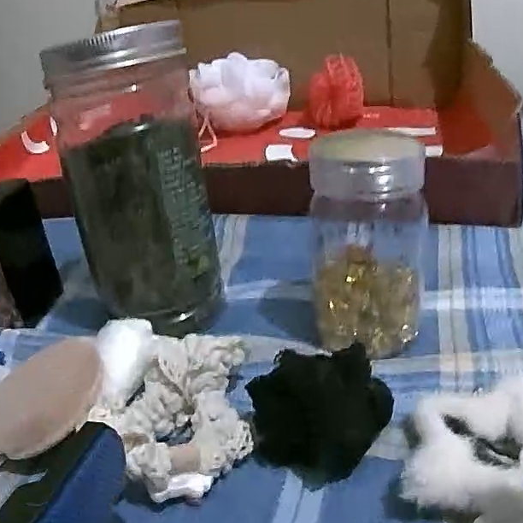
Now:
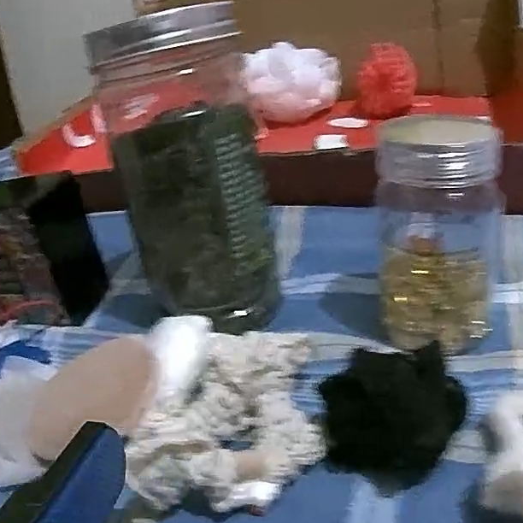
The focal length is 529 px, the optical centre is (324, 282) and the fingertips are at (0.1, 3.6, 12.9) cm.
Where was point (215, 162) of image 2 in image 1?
[159, 174]
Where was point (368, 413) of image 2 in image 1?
[296, 411]
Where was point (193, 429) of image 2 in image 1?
[134, 425]
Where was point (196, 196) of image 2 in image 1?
[141, 206]
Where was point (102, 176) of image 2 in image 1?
[56, 183]
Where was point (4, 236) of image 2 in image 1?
out of view
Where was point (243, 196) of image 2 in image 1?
[185, 206]
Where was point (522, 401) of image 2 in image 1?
[446, 401]
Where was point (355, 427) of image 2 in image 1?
[283, 425]
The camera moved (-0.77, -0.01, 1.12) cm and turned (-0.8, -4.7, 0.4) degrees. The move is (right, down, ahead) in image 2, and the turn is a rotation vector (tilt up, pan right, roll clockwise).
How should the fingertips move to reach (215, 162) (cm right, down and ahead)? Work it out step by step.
Match in image 1: (159, 174)
Lens distortion: too large to triangulate
Depth ≈ 17.7 cm
Right of the camera ≈ -3.8 cm
Down from the camera ≈ -4.1 cm
Offset = (right, down, depth) - fingertips = (-3.8, -4.1, 17.7) - (0.1, 3.6, 12.9) = (-3.9, -7.7, 4.8) cm
Would the fingertips close on that exact spot? no
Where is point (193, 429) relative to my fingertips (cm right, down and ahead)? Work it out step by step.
Match in image 1: (134, 425)
Lens distortion: too large to triangulate
Depth ≈ 15.5 cm
Right of the camera ≈ -4.0 cm
Down from the camera ≈ 4.5 cm
Offset = (right, down, depth) - fingertips = (-4.0, 4.5, 15.5) - (0.1, 3.6, 12.9) = (-4.1, 0.9, 2.6) cm
Would the fingertips close on that exact spot? no
